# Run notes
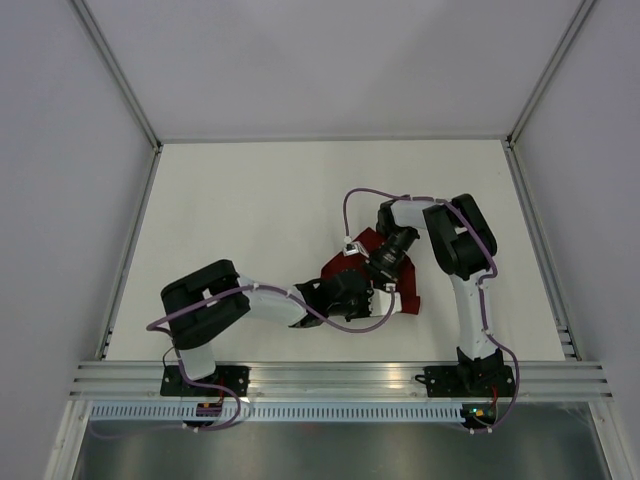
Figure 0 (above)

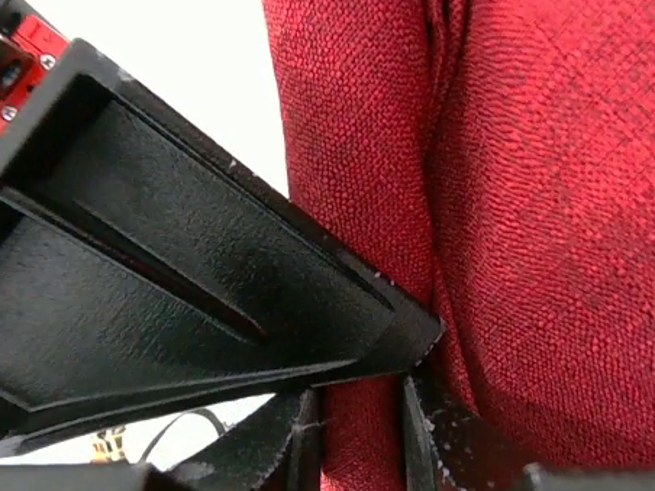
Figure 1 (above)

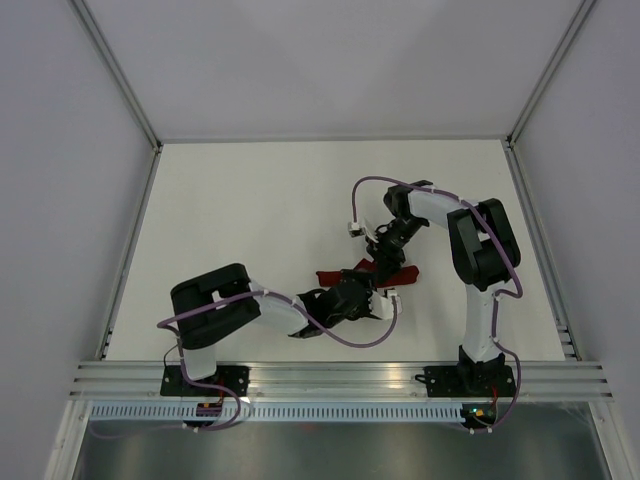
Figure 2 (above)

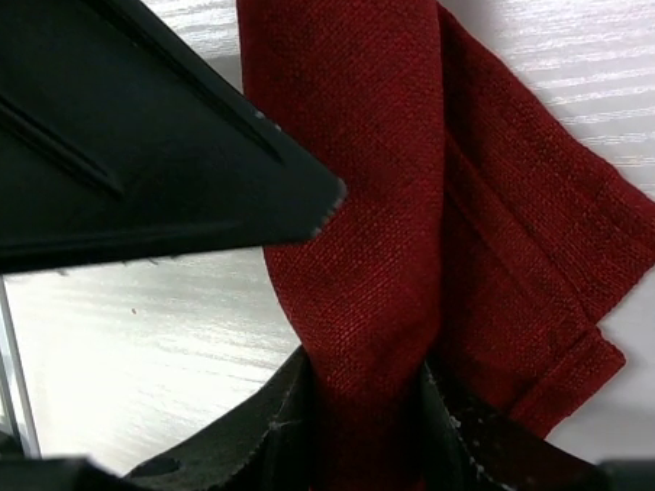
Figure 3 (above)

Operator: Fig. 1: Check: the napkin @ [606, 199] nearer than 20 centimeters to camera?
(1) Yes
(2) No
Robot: 1
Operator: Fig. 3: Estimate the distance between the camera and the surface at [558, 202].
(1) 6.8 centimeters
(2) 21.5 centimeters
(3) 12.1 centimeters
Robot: 3
